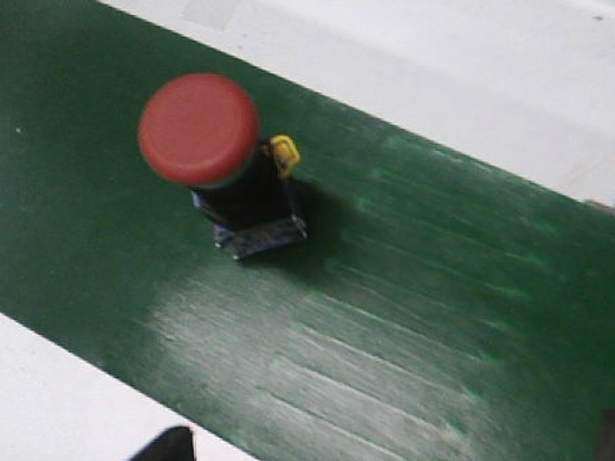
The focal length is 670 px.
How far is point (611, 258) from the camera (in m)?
0.258
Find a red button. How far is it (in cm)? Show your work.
Location: (198, 124)
Edge pixels: (138, 129), (258, 129)
Size in pixels = 258 − 138 = 120 px
True size ≈ 3.5 cm
Depth = focal length × true size / size in pixels = 670 × 3.5 / 120 = 19.5 cm
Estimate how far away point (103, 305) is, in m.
0.274
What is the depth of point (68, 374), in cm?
34.1
